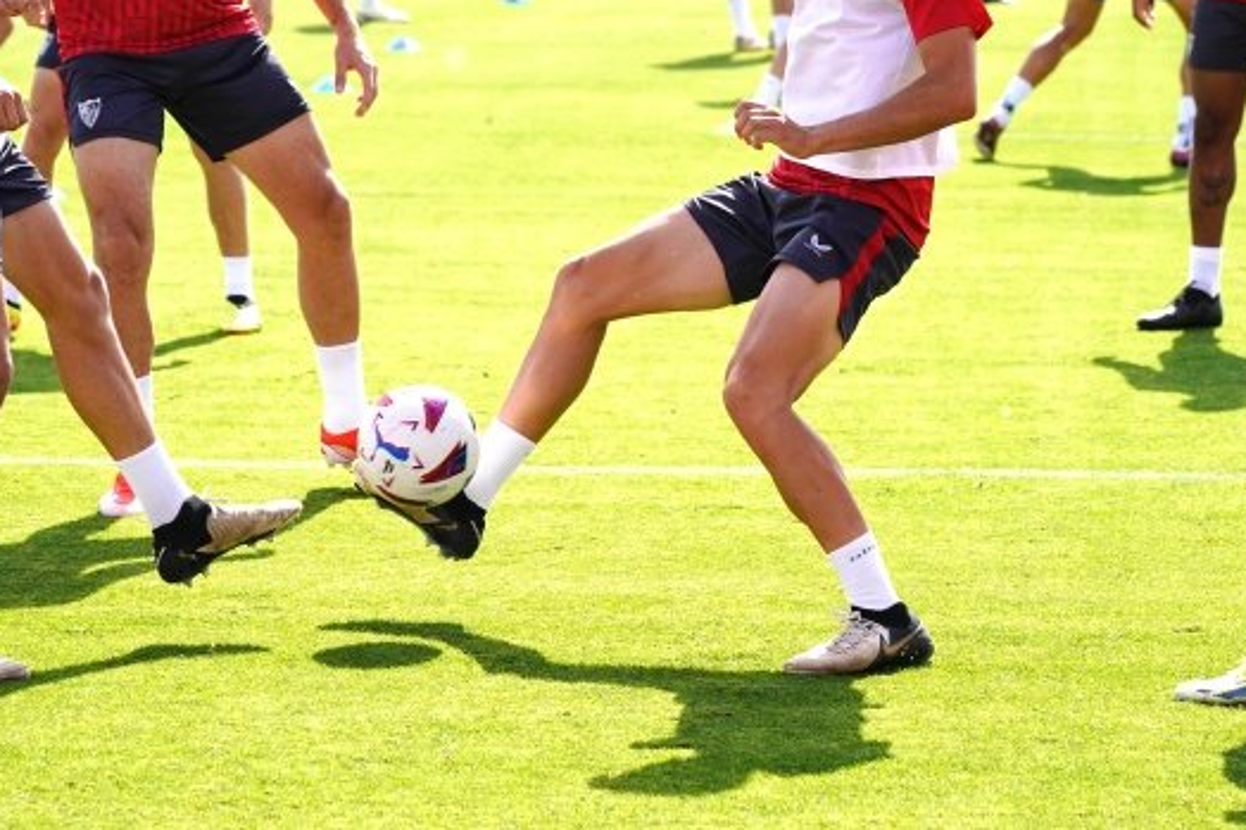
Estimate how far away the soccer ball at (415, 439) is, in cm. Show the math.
Endpoints: (356, 446), (479, 446)
True size ≈ 28.8 cm
Size in pixels = 479 − 356 = 123 px
Focal length ≈ 2850 px
Distance = focal length × true size / size in pixels = 2850 × 28.8 / 123 = 667.3 cm
